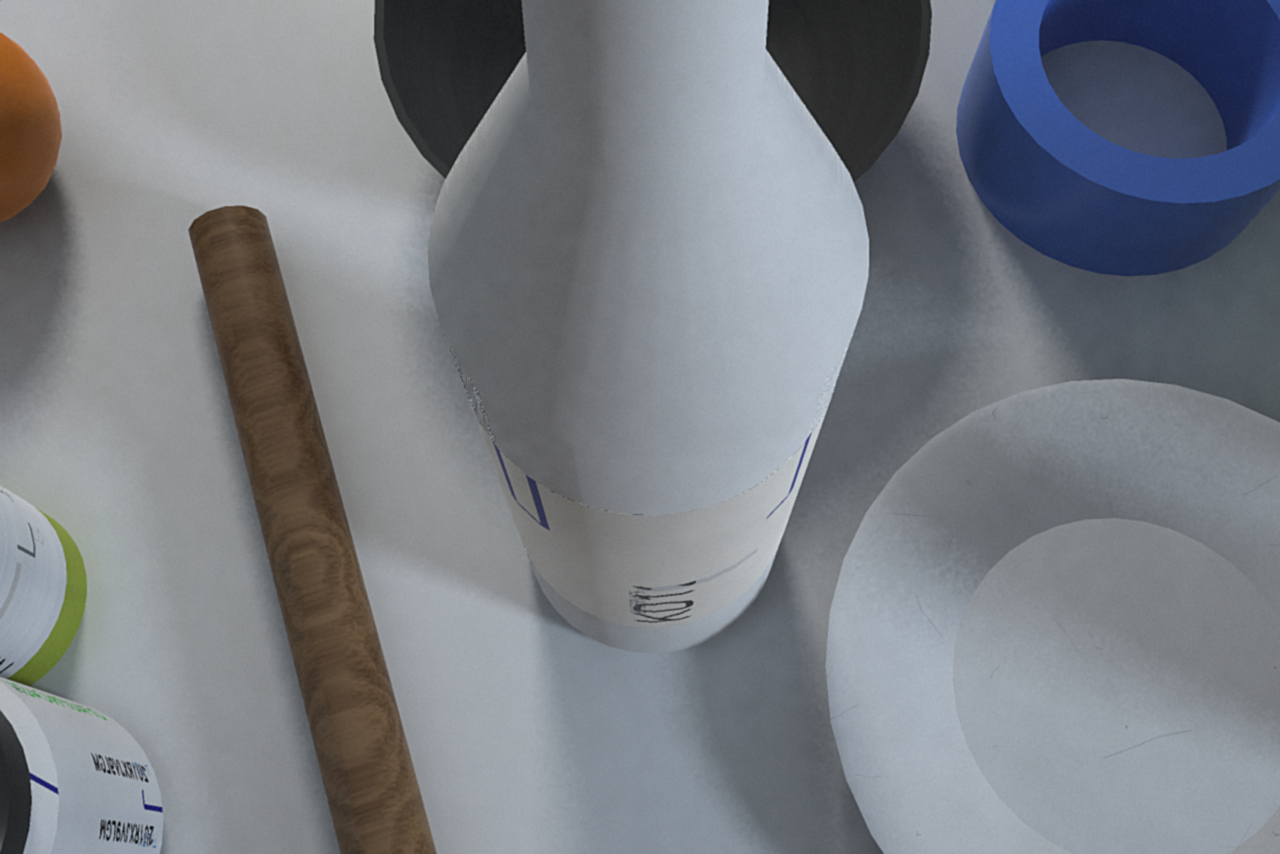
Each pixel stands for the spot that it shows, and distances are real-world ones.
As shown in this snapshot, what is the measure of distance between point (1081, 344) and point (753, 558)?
0.539 ft

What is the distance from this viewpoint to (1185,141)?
0.446 metres

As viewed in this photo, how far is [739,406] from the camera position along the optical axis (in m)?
0.210

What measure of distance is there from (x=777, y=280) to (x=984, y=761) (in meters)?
0.226

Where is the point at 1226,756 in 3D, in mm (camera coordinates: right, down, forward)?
(166, 93, 374)

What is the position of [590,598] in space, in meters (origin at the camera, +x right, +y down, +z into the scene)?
(-0.012, 0.043, 0.333)

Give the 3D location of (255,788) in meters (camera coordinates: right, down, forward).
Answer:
(-0.110, 0.104, 0.378)

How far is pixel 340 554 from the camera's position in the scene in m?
0.379

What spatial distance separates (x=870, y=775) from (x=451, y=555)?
13.9 centimetres

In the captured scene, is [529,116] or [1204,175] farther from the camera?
[1204,175]

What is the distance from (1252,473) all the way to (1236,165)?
9.1cm

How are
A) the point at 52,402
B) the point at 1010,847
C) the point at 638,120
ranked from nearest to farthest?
1. the point at 638,120
2. the point at 1010,847
3. the point at 52,402

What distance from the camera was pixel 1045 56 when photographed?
458mm

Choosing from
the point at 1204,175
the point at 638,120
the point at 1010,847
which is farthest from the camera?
the point at 1204,175

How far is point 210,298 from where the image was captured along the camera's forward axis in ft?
1.334

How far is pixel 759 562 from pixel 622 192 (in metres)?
0.172

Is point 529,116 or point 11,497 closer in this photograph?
point 529,116

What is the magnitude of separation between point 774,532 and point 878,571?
7.8cm

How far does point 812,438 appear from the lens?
0.859 feet

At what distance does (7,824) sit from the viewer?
0.940 ft

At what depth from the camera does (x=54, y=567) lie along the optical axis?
37.7cm

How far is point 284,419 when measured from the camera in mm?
389
